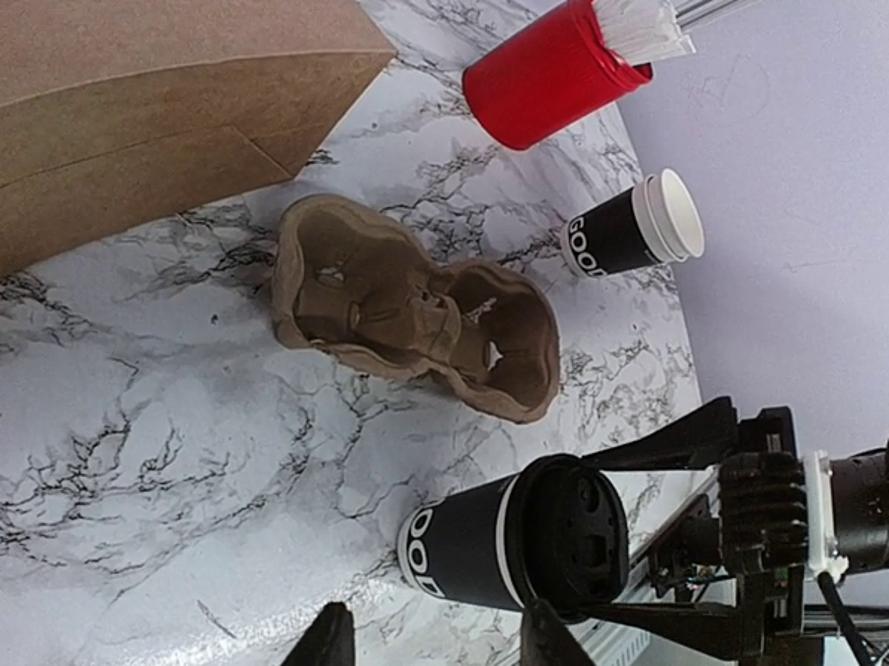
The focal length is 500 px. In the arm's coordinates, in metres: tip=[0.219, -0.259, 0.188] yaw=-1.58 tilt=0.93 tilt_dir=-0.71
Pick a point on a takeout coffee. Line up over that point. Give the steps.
Takeout coffee: pixel (468, 547)
Where the gripper would land: (202, 532)
Offset right in the picture ≈ 0.114 m
Offset up in the picture ≈ -0.006 m
Picture right, in the arm's axes = (cos(yaw), sin(yaw)) = (cos(-1.58), sin(-1.58)) = (-0.009, -1.000)
Picture up, in the arm's axes = (-sin(yaw), cos(yaw)) = (1.000, -0.009)
Move = offset right · picture right + offset up · picture up = 0.114 · (-0.009, -1.000) + (-0.006) · (1.000, -0.009) = (-0.007, -0.114) m
Target = tip + move = (0.219, -0.259) + (-0.007, -0.114) = (0.212, -0.373) m
Distance to move = √((-0.007)² + (-0.114)²) = 0.114 m
Lined up already (within 0.02 m)? 0.114 ≥ 0.02, so no
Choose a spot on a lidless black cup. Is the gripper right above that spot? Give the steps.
Lidless black cup: pixel (632, 233)
Where the gripper would land: (202, 532)
Offset right in the picture ≈ 0.318 m
Offset up in the picture ≈ 0.236 m
Picture right, in the arm's axes = (cos(yaw), sin(yaw)) = (cos(-1.58), sin(-1.58)) = (-0.009, -1.000)
Picture up, in the arm's axes = (-sin(yaw), cos(yaw)) = (1.000, -0.009)
Move = offset right · picture right + offset up · picture up = 0.318 · (-0.009, -1.000) + 0.236 · (1.000, -0.009) = (0.233, -0.320) m
Target = tip + move = (0.219, -0.259) + (0.233, -0.320) = (0.452, -0.579) m
Distance to move = √(0.233² + (-0.320)²) = 0.396 m
Lined up (within 0.02 m)? 0.396 ≥ 0.02, so no
